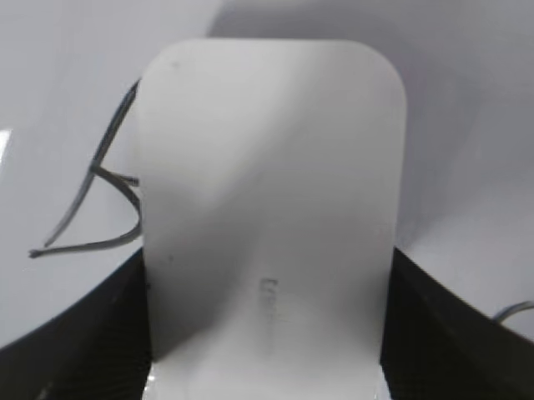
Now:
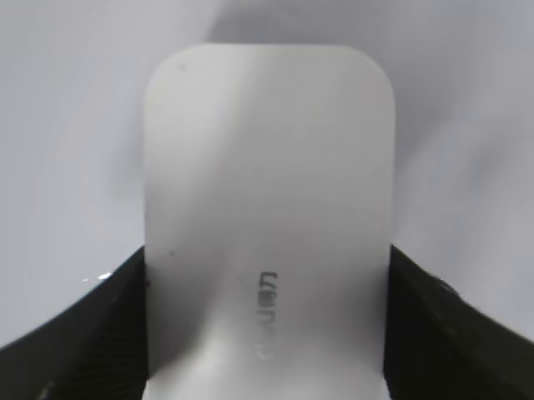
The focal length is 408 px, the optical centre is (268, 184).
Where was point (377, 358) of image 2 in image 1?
moved
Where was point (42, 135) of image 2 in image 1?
[101, 117]
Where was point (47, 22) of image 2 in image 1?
out of view
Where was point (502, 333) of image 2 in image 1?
on the gripper
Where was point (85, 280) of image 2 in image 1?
hidden
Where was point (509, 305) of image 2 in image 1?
out of view
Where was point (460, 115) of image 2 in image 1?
out of view
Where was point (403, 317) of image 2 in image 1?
on the gripper
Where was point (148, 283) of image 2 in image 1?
on the gripper
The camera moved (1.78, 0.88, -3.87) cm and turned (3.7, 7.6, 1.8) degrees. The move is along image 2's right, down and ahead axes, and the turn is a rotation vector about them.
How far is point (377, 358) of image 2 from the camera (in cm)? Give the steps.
In image 1: it moved, so can't triangulate
Depth ≈ 10.3 cm
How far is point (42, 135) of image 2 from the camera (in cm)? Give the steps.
In image 1: (101, 117)
Lens distortion: small
Corrected for the turn = (101, 117) rotated by (-3.7, -7.6, -1.8) degrees = (34, 147)
Shift in y = 147 − 135 = 12 px
Pixels from centre = 147 − 184 = -37 px
Depth = (focal length × move down − pixels from centre × move ahead) ÷ shift = (408 × 0.88 − (-37) × (-3.87)) ÷ 12 = (359.04 − 143.19) ÷ 12 = 215.85 ÷ 12 = 18.0 cm
